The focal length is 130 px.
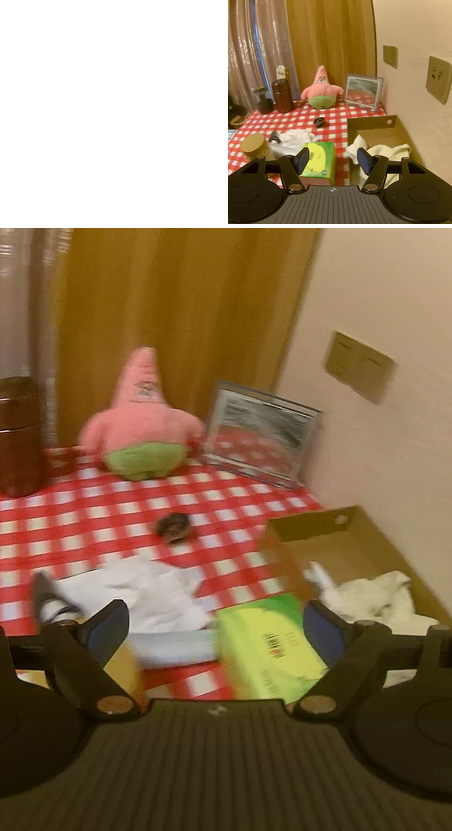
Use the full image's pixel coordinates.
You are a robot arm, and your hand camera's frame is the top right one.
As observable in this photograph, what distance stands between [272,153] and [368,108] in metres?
0.505

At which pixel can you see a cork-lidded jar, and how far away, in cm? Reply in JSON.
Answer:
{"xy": [254, 144], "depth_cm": 31.9}

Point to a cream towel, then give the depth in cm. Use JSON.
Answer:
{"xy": [386, 150], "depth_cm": 38.0}

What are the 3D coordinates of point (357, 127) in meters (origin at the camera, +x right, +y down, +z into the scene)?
(0.072, 0.063, 0.533)

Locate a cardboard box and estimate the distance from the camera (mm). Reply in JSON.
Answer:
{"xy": [371, 124], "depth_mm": 526}

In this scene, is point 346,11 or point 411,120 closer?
point 411,120

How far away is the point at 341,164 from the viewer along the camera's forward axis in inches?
15.90

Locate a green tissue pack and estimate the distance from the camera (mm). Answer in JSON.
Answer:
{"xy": [319, 158], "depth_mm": 328}

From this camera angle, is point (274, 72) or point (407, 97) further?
point (274, 72)

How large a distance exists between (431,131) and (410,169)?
261 mm

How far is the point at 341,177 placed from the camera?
356mm

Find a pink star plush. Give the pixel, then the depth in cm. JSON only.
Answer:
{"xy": [322, 93], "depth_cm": 68.0}

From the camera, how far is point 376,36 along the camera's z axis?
651mm

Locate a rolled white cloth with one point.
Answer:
(357, 144)

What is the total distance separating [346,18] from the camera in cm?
59.9

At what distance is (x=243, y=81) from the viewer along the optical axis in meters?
1.602

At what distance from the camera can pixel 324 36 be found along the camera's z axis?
2.158 ft

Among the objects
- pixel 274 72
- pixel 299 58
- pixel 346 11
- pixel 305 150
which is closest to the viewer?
pixel 305 150

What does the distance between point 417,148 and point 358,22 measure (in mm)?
699

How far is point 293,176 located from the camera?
0.205ft

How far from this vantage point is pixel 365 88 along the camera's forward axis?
2.156ft

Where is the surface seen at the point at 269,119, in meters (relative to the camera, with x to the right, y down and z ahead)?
(-0.419, 0.039, 0.692)

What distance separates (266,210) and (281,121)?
0.693 metres
